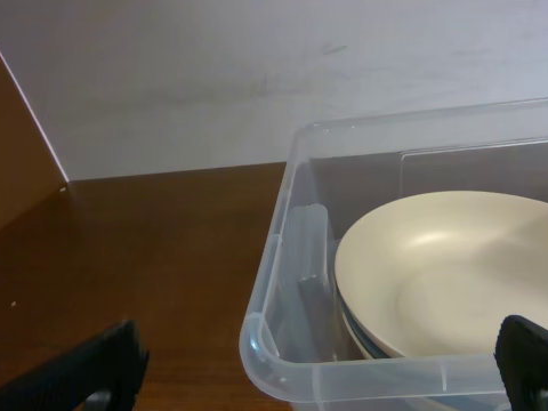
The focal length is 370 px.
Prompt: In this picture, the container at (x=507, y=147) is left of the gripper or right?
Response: Right, judging by the image.

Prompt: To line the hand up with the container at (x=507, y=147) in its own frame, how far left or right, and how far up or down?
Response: The sideways and vertical offset from the gripper's axis to the container at (x=507, y=147) is 17.4 centimetres to the right and 3.2 centimetres down.

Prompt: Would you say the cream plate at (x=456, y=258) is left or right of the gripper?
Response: Right, judging by the image.

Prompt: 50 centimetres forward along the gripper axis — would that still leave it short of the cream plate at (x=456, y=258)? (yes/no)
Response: No.

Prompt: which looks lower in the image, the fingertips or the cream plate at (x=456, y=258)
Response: In the image, the fingertips appear lower than the cream plate at (x=456, y=258).

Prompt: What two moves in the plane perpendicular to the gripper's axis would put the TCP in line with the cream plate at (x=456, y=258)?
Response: It's 11.5 centimetres to the right and 11.0 centimetres down in the gripper's frame.

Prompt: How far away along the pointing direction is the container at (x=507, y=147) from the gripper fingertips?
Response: About 27.0 centimetres along the axis.

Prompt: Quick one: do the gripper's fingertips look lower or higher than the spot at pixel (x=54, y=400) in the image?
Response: In the image, the gripper's fingertips appear higher than the spot at pixel (x=54, y=400).

